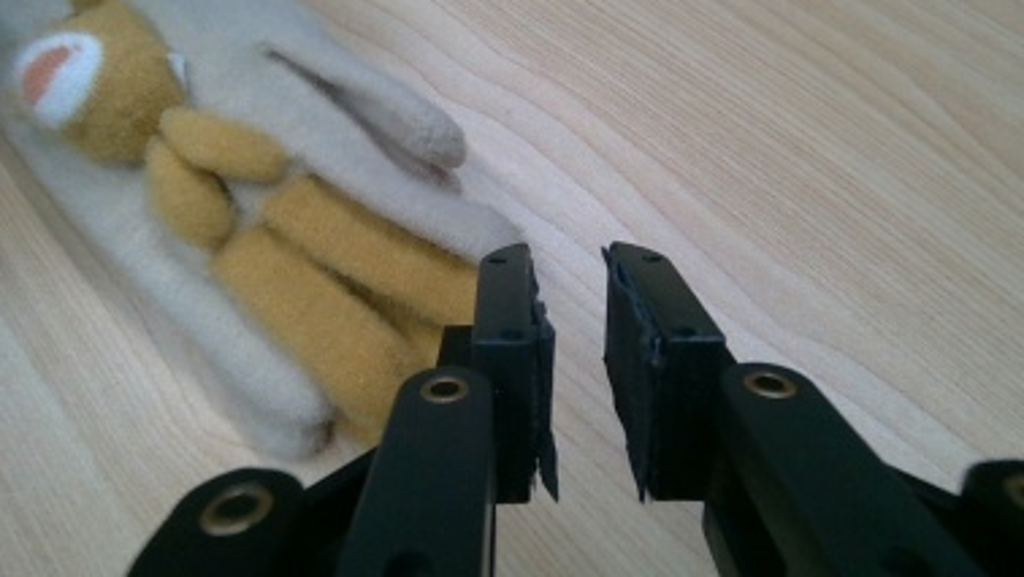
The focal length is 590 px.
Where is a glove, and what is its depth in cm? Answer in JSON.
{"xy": [250, 182], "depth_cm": 14.8}
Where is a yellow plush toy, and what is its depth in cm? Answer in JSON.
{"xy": [350, 288], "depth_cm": 15.5}
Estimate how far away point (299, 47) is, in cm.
16.2
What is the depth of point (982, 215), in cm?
18.8
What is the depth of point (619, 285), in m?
0.091
